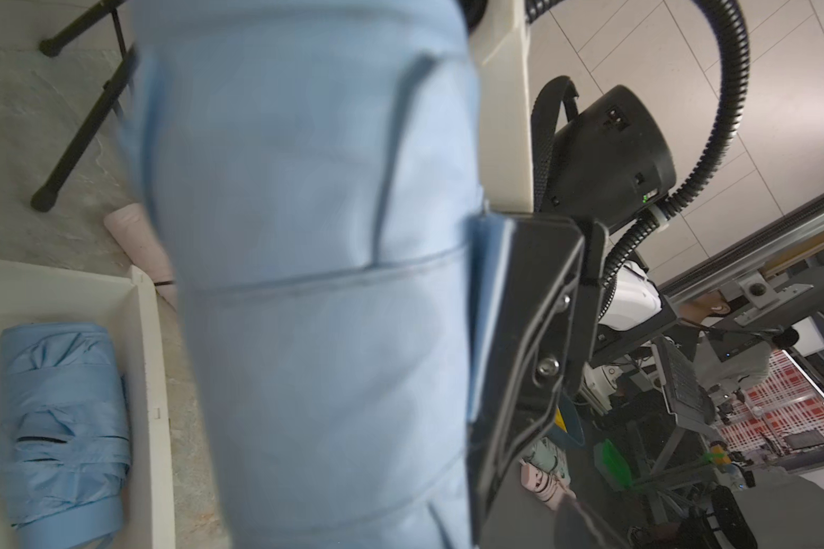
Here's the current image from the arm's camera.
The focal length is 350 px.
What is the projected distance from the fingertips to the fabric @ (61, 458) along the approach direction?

Around 4.9 in forward.

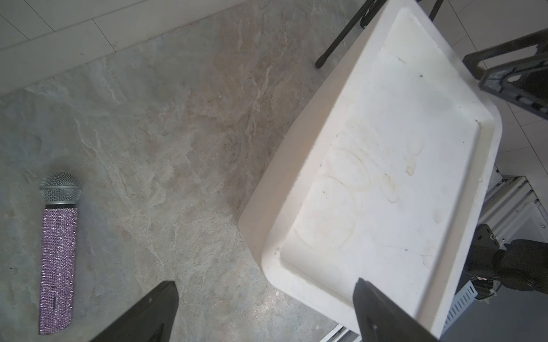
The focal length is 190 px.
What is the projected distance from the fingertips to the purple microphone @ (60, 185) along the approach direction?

Around 8.1 in forward.

